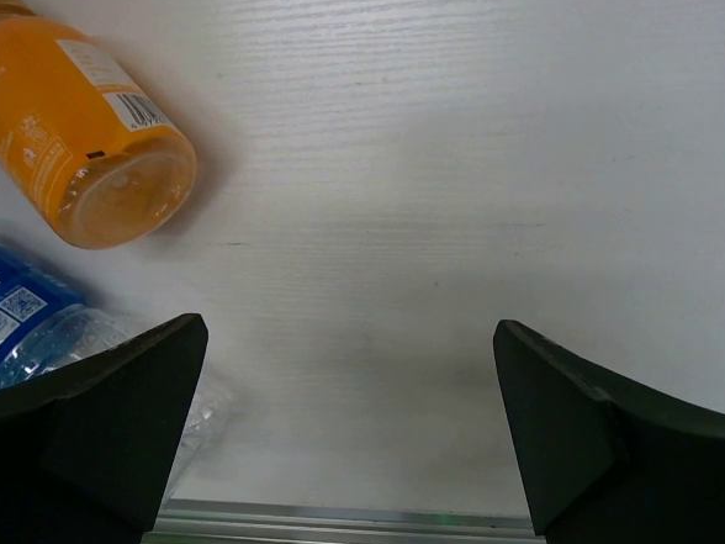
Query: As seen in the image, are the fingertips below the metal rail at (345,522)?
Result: no
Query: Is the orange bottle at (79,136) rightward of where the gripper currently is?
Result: no
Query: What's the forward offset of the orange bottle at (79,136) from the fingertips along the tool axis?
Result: ~6.4 centimetres
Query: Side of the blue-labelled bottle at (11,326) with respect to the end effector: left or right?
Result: left
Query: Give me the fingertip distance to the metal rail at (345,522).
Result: ~18.6 centimetres
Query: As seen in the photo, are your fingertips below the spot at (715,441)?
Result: no
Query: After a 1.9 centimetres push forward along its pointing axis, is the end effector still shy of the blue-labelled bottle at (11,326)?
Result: yes
